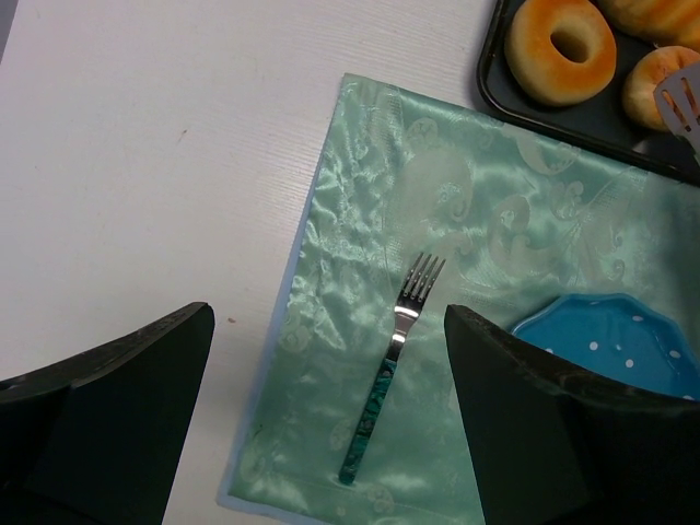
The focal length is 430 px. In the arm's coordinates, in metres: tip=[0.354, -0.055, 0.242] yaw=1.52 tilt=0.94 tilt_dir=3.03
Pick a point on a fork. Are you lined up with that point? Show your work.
Fork: at (419, 281)
Where the gripper would land, going straight down: (314, 298)
Offset right in the picture ≈ 0.091 m
Offset up in the picture ≈ 0.015 m
Picture right, in the arm's axes = (cos(yaw), sin(yaw)) = (cos(1.52), sin(1.52)) = (0.051, 0.999)
Picture up, in the arm's axes = (-sin(yaw), cos(yaw)) = (-0.999, 0.051)
Move = offset right · picture right + offset up · picture up = 0.091 · (0.051, 0.999) + 0.015 · (-0.999, 0.051) = (-0.010, 0.092) m
New position = tip + move = (0.354, -0.055) + (-0.010, 0.092) = (0.344, 0.037) m
Distance to move = √((-0.010)² + 0.092²) = 0.093 m
Lined up (within 0.02 m)? 0.093 ≥ 0.02, so no
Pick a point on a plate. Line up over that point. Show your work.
Plate: at (610, 336)
Where the gripper would land, going straight down: (314, 298)
Offset right in the picture ≈ 0.263 m
Offset up in the picture ≈ -0.034 m
Picture right, in the arm's axes = (cos(yaw), sin(yaw)) = (cos(1.52), sin(1.52)) = (0.051, 0.999)
Picture up, in the arm's axes = (-sin(yaw), cos(yaw)) = (-0.999, 0.051)
Move = offset right · picture right + offset up · picture up = 0.263 · (0.051, 0.999) + (-0.034) · (-0.999, 0.051) = (0.047, 0.261) m
New position = tip + move = (0.354, -0.055) + (0.047, 0.261) = (0.401, 0.206) m
Distance to move = √(0.047² + 0.261²) = 0.265 m
Already lined up (within 0.02 m)? 0.265 ≥ 0.02, so no
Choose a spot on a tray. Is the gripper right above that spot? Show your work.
Tray: at (594, 125)
Where the gripper would land, going straight down: (314, 298)
Offset right in the picture ≈ 0.251 m
Offset up in the picture ≈ 0.158 m
Picture right, in the arm's axes = (cos(yaw), sin(yaw)) = (cos(1.52), sin(1.52)) = (0.051, 0.999)
Picture up, in the arm's axes = (-sin(yaw), cos(yaw)) = (-0.999, 0.051)
Move = offset right · picture right + offset up · picture up = 0.251 · (0.051, 0.999) + 0.158 · (-0.999, 0.051) = (-0.145, 0.259) m
New position = tip + move = (0.354, -0.055) + (-0.145, 0.259) = (0.209, 0.204) m
Distance to move = √((-0.145)² + 0.259²) = 0.297 m
Lined up (within 0.02 m)? 0.297 ≥ 0.02, so no
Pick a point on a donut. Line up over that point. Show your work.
Donut: at (560, 43)
Where the gripper would land, going straight down: (314, 298)
Offset right in the picture ≈ 0.205 m
Offset up in the picture ≈ 0.218 m
Picture right, in the arm's axes = (cos(yaw), sin(yaw)) = (cos(1.52), sin(1.52)) = (0.051, 0.999)
Picture up, in the arm's axes = (-sin(yaw), cos(yaw)) = (-0.999, 0.051)
Move = offset right · picture right + offset up · picture up = 0.205 · (0.051, 0.999) + 0.218 · (-0.999, 0.051) = (-0.207, 0.216) m
New position = tip + move = (0.354, -0.055) + (-0.207, 0.216) = (0.147, 0.161) m
Distance to move = √((-0.207)² + 0.216²) = 0.299 m
Already lined up (within 0.02 m)? 0.299 ≥ 0.02, so no
